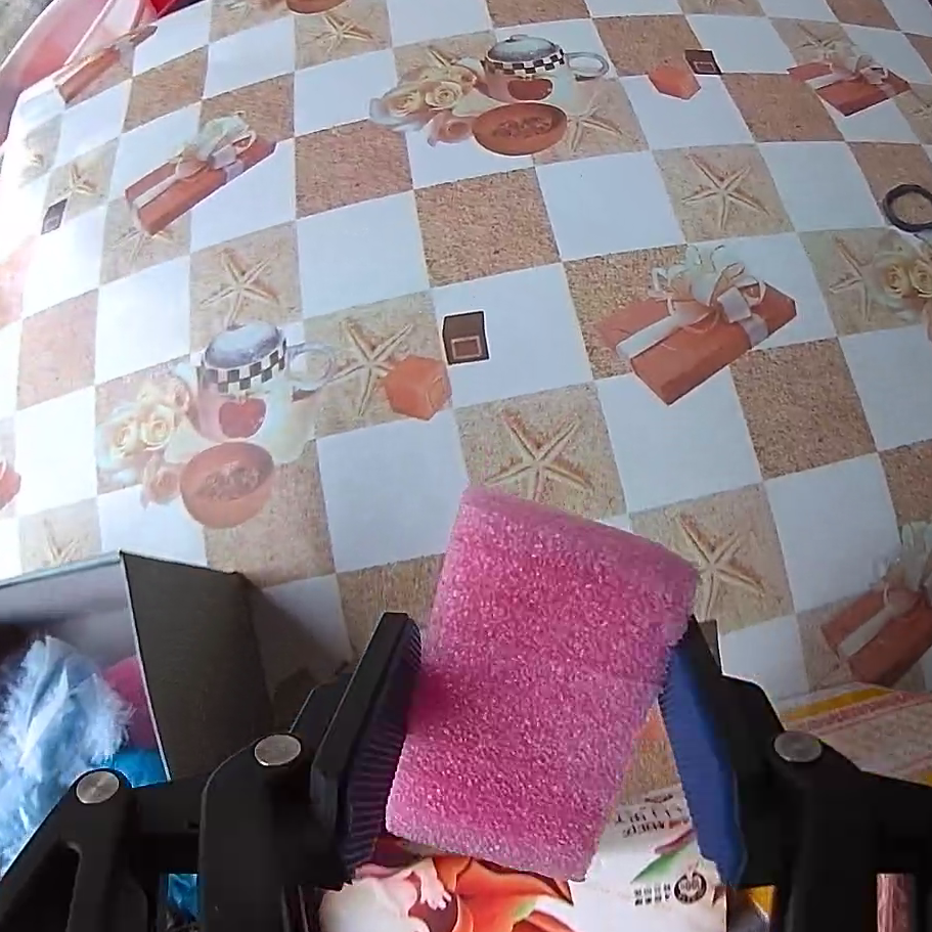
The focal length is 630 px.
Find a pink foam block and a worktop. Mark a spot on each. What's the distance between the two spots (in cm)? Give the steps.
Pink foam block: at (541, 684), depth ~ 10.3 cm
Worktop: at (551, 204), depth ~ 30.4 cm
Offset in the image plane ~ 17.4 cm
Depth offset = 30.4 - 10.3 = 20.1 cm
Distance = sqrt(offset in the image plane**2 + depth offset**2) = sqrt(17.4**2 + 20.1**2) = 26.6 cm
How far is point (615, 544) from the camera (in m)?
0.107
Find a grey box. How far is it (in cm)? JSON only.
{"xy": [40, 664], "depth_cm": 20.5}
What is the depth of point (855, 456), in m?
0.278
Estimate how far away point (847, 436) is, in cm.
28.0
